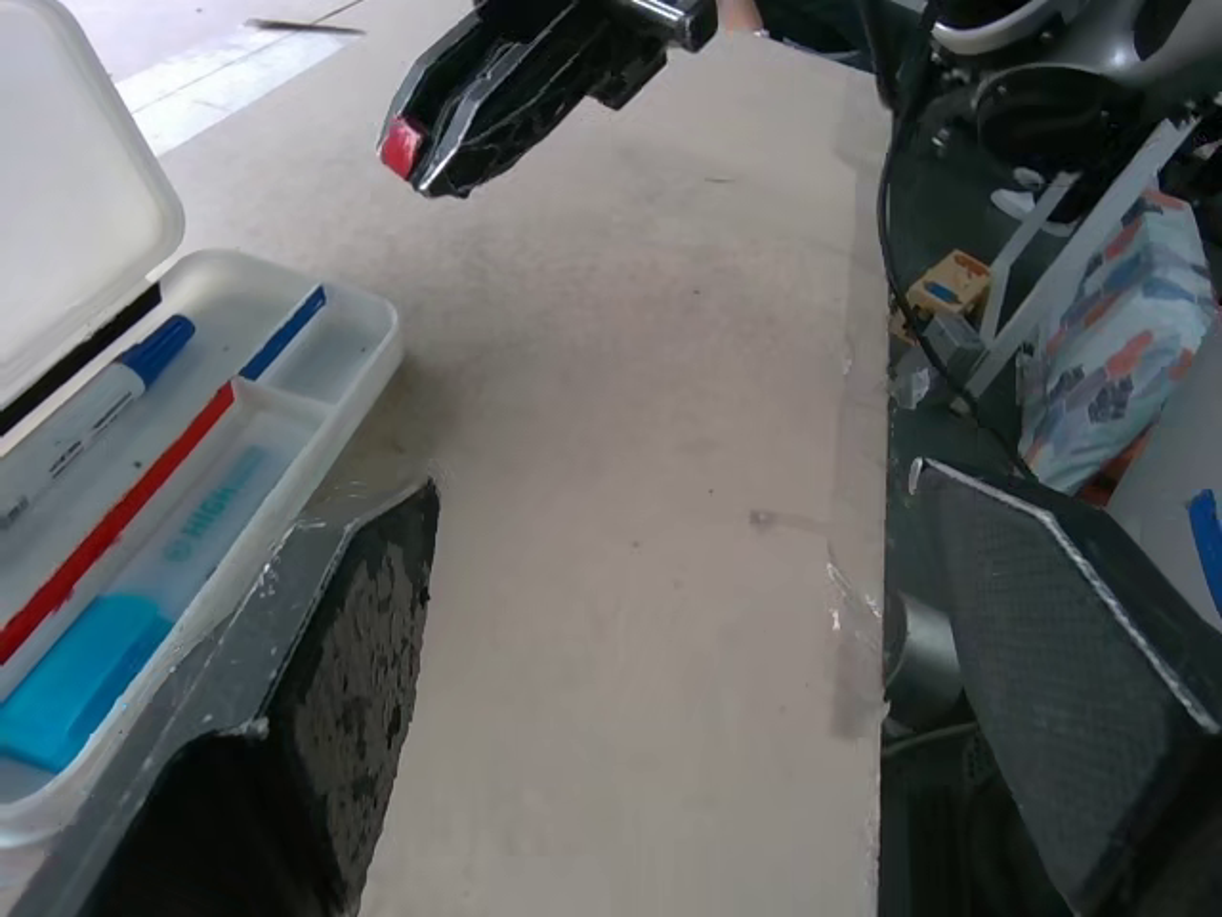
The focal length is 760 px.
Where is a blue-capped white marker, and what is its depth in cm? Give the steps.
Location: (69, 430)
Endpoints: (69, 400), (101, 432)
Apparent size = sqrt((101 - 69)**2 + (432 - 400)**2) = 45 px
Real size ~ 1.3 cm
Distance = focal length * real size / apparent size = 760 * 1.3 / 45 = 22.0 cm
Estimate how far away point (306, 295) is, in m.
0.27
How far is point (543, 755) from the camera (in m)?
0.19
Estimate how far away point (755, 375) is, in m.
0.31
